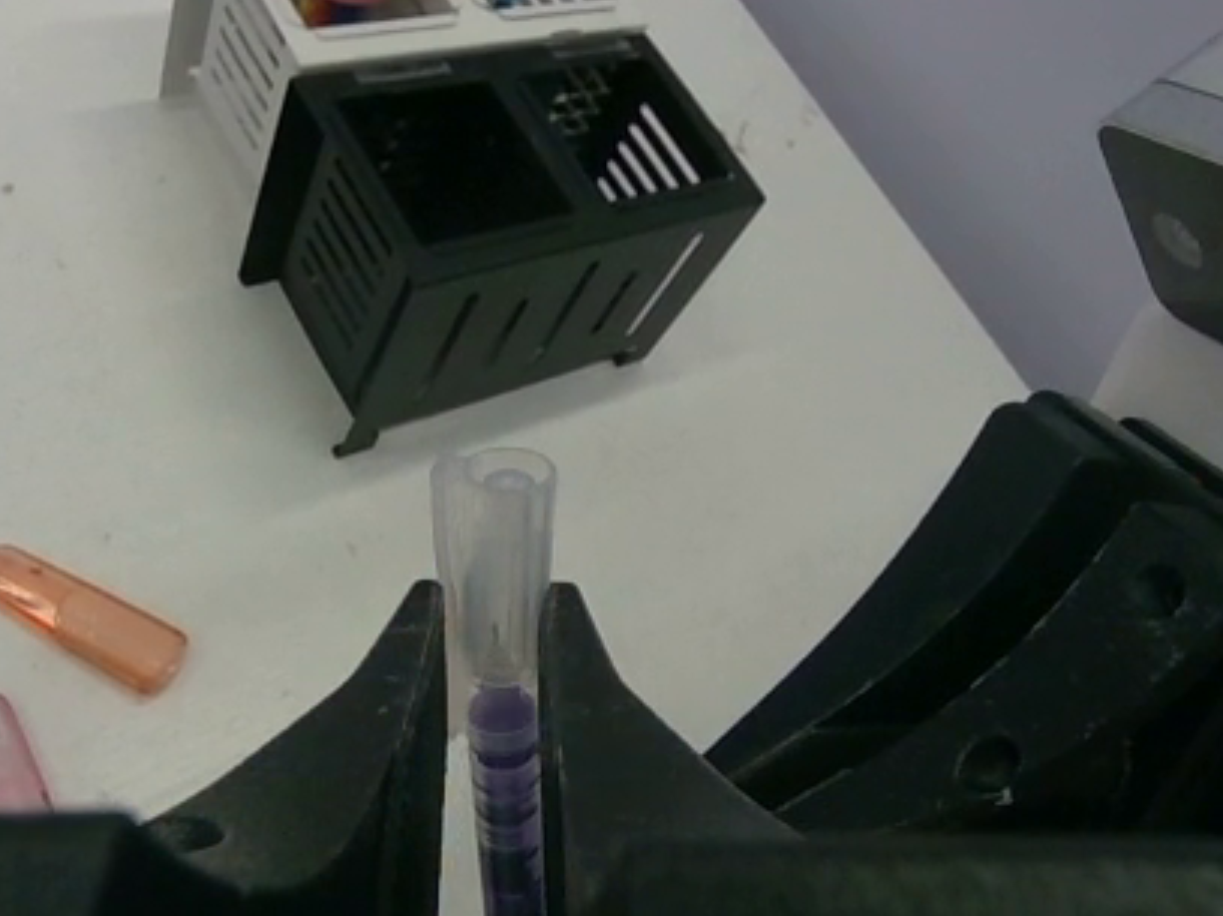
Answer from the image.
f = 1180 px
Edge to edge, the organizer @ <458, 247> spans 21.5 cm.
